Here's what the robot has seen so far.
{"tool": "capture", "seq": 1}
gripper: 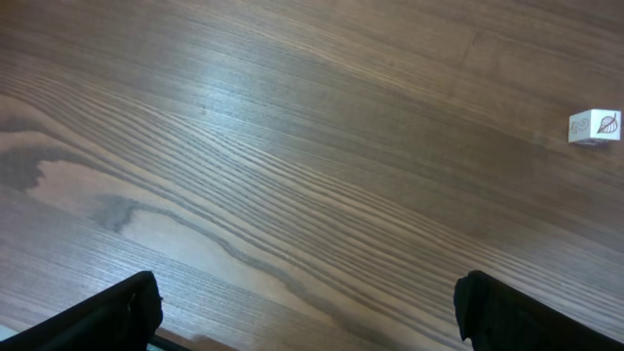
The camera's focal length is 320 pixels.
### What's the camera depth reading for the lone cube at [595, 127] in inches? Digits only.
12.6

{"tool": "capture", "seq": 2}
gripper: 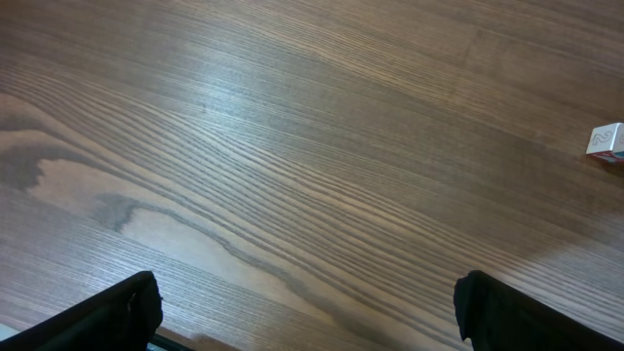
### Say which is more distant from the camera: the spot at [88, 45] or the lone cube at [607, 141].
spot at [88, 45]

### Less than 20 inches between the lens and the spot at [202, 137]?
yep

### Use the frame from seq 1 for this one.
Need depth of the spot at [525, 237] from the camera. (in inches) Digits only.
13.4

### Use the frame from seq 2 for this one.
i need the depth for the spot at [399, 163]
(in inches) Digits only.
13.9

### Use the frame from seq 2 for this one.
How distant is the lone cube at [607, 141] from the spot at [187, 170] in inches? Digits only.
17.5

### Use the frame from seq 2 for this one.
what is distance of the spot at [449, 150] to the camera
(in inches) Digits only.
13.8

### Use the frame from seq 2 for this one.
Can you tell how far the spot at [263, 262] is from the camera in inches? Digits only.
13.8

